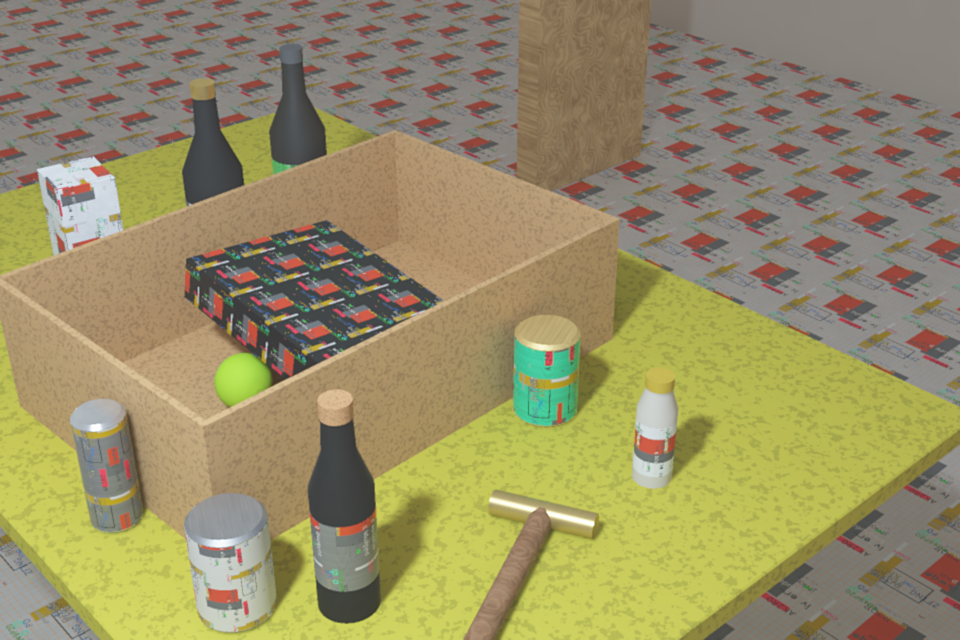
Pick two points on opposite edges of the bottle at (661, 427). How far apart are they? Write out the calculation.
Actual size ≈ 4.2 cm
Opposite edges: (635, 426), (676, 429)
Size in the image = √((676 − 635)² + (429 − 426)²) = 41 px
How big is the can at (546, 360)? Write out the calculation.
Actual size ≈ 12.6 cm
Opposite edges: (545, 426), (547, 315)
Size in the image = √((547 − 545)² + (426 − 315)²) = 111 px
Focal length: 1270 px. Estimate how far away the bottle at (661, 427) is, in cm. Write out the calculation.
Depth = focal length × actual size / size in the image = 1270 × 4.2 / 41 = 130.1 cm
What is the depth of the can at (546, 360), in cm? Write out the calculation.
Depth = focal length × actual size / size in the image = 1270 × 12.6 / 111 = 144.2 cm
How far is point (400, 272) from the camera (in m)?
1.522
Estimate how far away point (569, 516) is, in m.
1.269
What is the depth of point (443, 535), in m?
1.281
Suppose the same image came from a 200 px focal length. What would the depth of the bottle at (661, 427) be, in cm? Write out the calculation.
Depth = focal length × actual size / size in the image = 200 × 4.2 / 41 = 20.5 cm
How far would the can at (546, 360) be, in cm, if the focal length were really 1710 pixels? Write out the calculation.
Depth = focal length × actual size / size in the image = 1710 × 12.6 / 111 = 194.1 cm
